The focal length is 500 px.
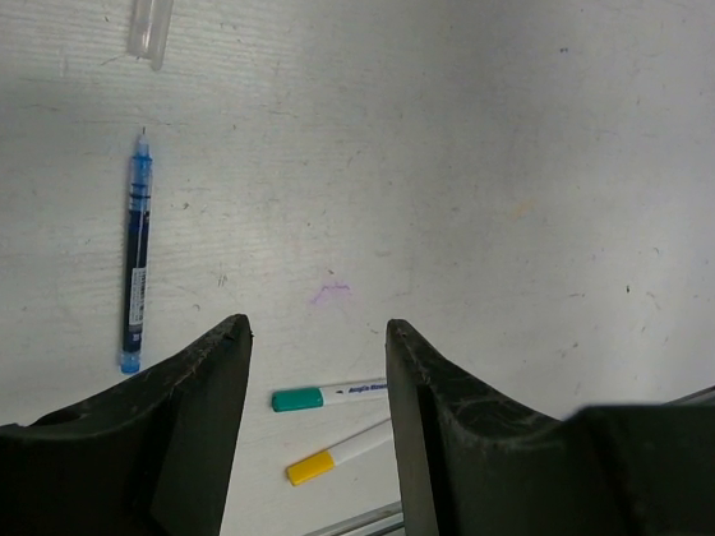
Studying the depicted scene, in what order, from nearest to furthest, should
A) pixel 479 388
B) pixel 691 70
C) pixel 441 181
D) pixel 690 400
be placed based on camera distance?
pixel 479 388, pixel 441 181, pixel 691 70, pixel 690 400

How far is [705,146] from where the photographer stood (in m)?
0.459

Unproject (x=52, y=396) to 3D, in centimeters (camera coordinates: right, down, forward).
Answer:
(-15.3, 6.4, 24.2)

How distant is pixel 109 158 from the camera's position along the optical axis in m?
0.223

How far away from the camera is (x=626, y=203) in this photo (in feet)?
1.401

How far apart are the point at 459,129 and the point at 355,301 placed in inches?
4.96

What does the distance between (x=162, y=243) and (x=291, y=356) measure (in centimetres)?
10.6

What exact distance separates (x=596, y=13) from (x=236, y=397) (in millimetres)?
355

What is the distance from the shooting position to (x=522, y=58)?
1.069 ft

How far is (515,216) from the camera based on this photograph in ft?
1.201

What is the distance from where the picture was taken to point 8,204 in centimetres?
20.9

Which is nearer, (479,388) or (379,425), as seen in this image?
(479,388)

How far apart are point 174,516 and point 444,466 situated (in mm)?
47

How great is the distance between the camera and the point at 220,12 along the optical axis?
22.9cm

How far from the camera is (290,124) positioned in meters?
0.262

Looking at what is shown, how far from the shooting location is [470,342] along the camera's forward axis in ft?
1.258

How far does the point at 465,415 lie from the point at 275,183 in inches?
8.29

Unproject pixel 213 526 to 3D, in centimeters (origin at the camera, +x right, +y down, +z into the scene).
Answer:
(-3.2, 5.7, 10.8)

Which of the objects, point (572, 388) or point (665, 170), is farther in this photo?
point (572, 388)

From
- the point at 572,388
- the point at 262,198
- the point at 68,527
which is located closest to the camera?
the point at 68,527

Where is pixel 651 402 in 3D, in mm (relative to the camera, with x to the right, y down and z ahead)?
(324, 148, 560)

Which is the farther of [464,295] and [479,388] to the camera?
[464,295]

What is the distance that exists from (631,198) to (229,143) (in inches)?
13.54
